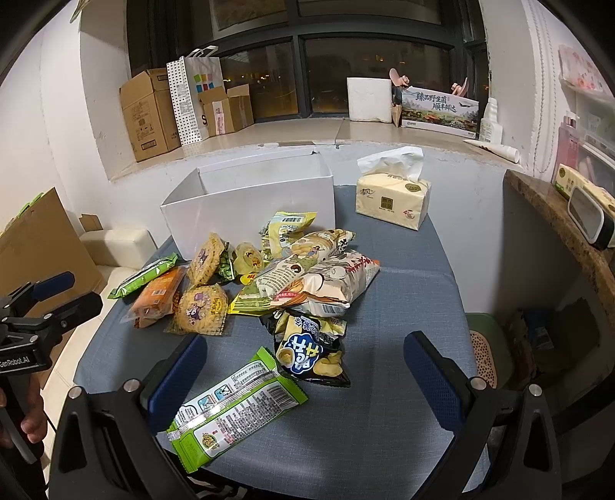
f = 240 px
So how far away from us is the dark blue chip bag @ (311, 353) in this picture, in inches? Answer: Somewhere near 8.1in.
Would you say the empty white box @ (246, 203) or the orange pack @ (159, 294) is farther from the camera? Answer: The empty white box.
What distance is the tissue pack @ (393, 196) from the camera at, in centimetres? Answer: Maybe 39.1cm.
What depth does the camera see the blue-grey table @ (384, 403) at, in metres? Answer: The camera is 0.198m from the blue-grey table @ (384, 403).
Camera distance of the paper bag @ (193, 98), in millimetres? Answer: Roughly 685mm.
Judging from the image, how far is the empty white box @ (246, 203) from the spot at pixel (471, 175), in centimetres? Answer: Somewhere around 53.9cm.
